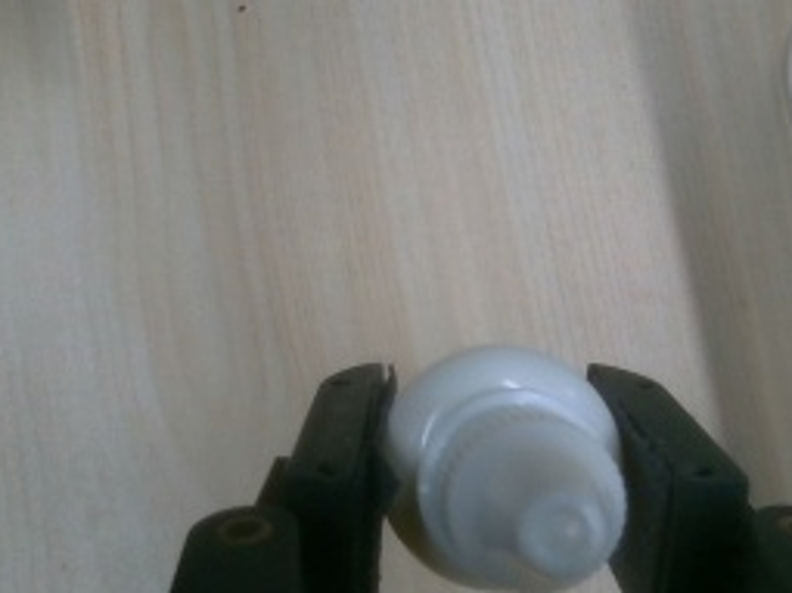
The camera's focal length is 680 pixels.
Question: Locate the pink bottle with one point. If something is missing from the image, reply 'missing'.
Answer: missing

